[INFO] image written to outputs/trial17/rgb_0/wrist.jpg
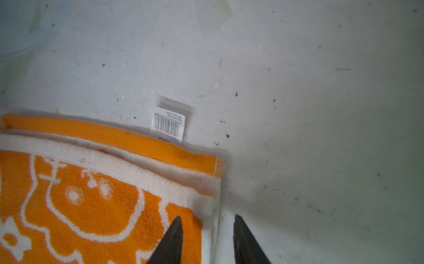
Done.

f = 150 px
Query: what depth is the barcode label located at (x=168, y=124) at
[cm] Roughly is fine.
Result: 12 cm.
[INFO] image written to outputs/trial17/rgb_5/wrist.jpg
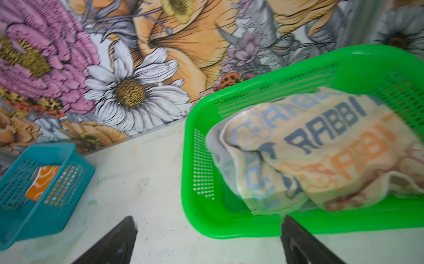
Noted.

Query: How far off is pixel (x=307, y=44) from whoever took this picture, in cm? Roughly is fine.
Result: 36 cm.
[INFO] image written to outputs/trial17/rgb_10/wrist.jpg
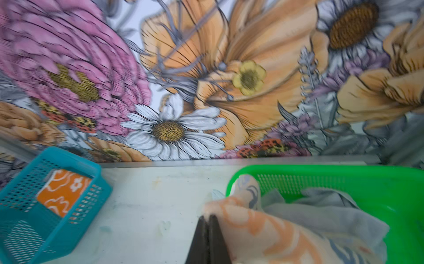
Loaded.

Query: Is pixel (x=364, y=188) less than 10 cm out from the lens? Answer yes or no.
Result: No.
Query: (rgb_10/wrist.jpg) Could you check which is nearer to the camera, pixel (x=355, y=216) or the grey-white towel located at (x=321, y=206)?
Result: Pixel (x=355, y=216).
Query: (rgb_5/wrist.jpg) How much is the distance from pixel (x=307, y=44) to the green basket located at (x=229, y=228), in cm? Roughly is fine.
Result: 42 cm.
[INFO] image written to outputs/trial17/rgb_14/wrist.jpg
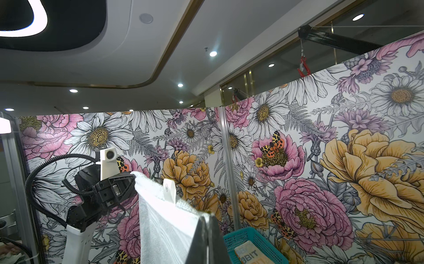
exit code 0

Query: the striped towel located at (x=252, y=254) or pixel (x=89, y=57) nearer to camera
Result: The striped towel located at (x=252, y=254).
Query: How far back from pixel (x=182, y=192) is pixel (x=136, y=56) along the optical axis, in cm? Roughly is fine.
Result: 126 cm.
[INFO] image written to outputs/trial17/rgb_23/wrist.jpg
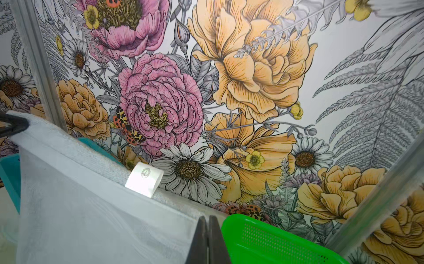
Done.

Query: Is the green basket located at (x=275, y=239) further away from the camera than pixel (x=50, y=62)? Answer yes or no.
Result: No.
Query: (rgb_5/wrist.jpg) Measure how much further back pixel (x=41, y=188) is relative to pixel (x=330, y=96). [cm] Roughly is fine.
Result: 28 cm.
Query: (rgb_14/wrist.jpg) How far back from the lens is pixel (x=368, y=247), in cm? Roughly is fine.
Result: 55 cm.
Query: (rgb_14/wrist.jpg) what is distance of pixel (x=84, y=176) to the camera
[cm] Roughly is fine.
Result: 42 cm.
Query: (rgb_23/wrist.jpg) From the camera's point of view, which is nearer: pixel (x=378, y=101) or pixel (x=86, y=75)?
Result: Pixel (x=378, y=101).
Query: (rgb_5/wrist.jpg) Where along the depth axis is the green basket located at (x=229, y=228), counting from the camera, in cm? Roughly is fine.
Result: 20 cm.
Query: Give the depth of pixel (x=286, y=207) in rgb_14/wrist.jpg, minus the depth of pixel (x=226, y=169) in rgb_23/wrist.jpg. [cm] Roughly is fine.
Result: 27 cm.
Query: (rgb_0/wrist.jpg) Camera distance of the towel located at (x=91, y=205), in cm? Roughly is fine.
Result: 14 cm.
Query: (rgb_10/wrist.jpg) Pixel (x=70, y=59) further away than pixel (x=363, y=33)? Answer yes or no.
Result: Yes.
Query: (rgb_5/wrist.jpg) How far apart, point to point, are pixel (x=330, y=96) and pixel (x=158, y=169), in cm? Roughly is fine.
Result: 42 cm.
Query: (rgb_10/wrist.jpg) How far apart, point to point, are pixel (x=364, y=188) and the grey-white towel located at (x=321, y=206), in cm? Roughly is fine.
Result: 9 cm.
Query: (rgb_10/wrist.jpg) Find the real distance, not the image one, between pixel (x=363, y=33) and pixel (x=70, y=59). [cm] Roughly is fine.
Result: 48 cm.
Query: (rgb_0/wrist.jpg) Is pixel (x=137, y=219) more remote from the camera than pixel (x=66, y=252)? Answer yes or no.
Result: No.
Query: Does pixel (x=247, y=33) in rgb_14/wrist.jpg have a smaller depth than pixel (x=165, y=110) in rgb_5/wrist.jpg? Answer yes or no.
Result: No.
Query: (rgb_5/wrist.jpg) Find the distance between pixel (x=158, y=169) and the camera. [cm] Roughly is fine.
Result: 42 cm.
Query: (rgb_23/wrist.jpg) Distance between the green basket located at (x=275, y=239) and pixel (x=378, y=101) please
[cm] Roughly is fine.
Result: 44 cm.
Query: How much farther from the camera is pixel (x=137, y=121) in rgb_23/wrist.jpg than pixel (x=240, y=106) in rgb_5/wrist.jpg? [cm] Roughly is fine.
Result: 23 cm.
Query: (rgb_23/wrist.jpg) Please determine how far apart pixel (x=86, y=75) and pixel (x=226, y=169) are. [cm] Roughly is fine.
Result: 62 cm.
